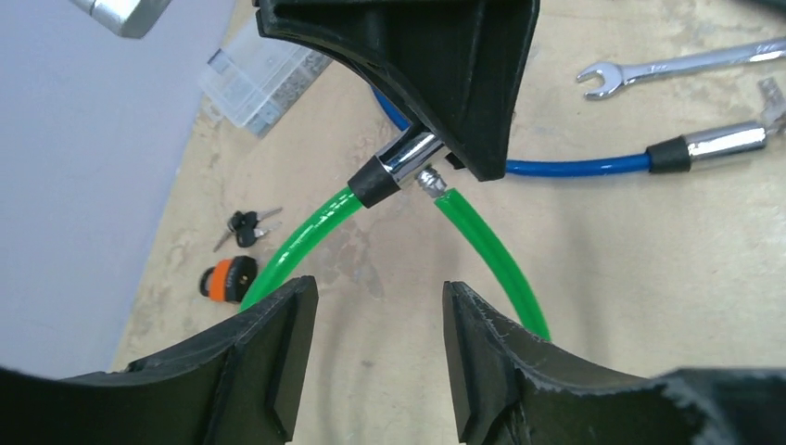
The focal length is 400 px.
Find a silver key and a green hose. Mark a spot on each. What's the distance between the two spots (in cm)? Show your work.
Silver key: at (620, 76), depth ≈ 31.1 cm
Green hose: at (451, 203), depth ≈ 19.2 cm
Gap in the image plane ≈ 18.3 cm
Depth gap = 31.1 − 19.2 = 11.9 cm
Total distance = √(gap in the image plane² + depth gap²) = √(18.3² + 11.9²) = 21.8 cm
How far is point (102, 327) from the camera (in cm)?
44.7
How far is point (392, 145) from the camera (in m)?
0.187
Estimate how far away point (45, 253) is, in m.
0.408
